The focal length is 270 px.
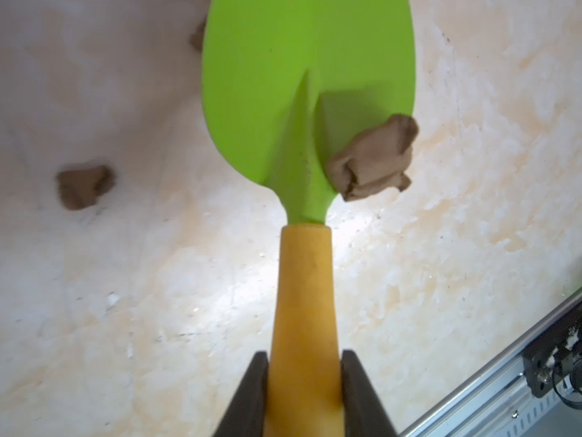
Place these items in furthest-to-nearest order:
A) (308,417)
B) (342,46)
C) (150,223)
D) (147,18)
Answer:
(150,223) > (147,18) > (342,46) > (308,417)

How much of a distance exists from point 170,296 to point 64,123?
0.10 m

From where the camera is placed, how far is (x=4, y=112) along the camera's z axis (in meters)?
0.13

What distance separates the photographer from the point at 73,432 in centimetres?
17.5

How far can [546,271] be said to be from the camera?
0.27 m

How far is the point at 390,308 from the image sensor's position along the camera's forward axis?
22.3 centimetres

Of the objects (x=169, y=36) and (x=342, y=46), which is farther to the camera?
(x=169, y=36)

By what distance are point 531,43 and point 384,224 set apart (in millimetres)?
172

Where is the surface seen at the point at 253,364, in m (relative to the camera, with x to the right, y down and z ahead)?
(-0.011, 0.040, 0.083)

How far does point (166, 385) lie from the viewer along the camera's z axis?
184 mm

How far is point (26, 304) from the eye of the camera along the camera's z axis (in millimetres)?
150

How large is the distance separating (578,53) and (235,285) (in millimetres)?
323

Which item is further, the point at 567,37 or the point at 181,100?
the point at 567,37

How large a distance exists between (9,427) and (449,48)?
343mm

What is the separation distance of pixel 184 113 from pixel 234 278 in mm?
96

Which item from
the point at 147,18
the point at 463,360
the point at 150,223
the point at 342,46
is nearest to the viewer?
the point at 342,46

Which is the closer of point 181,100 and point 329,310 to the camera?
point 329,310

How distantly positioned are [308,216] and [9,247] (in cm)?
15.3

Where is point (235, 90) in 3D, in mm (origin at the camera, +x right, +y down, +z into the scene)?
(-19, -41, 94)

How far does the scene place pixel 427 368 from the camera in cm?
25.4

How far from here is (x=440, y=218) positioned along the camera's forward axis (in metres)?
0.21

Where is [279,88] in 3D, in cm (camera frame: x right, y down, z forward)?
(-0.3, -4.2, 9.3)

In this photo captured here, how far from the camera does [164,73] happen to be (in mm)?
141
